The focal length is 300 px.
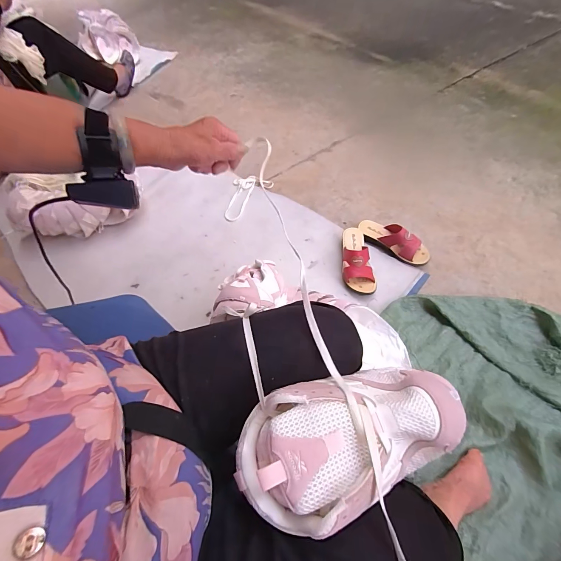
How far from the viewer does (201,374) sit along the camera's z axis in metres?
0.345

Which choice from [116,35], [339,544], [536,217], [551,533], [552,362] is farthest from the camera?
[116,35]

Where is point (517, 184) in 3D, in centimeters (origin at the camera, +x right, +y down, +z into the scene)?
(83.3, -33.9, 105.6)

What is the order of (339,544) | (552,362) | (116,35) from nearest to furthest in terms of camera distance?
1. (339,544)
2. (552,362)
3. (116,35)

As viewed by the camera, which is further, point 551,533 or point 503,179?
point 503,179

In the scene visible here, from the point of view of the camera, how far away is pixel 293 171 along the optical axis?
121.3cm

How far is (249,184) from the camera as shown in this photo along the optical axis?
45.53 inches

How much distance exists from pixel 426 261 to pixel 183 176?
921mm

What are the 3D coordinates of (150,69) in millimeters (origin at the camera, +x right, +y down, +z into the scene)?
(-766, -1247, 1769)

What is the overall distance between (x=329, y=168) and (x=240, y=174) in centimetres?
35.2

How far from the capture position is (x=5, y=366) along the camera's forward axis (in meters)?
0.168

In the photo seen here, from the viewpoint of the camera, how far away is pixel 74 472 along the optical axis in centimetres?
17.3

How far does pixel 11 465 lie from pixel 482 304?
92.9 centimetres

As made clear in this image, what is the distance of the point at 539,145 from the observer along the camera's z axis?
114.9 centimetres

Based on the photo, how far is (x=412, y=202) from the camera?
40.07 inches

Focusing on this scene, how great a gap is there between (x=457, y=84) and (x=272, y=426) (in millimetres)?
1870

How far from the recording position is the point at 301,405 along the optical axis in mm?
281

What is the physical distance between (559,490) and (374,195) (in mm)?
885

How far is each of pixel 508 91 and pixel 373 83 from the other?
61.9 cm

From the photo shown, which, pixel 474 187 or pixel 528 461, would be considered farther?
pixel 474 187

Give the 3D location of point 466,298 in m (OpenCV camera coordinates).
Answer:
(0.504, 0.048, 0.813)

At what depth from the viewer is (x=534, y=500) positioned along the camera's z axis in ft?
1.888
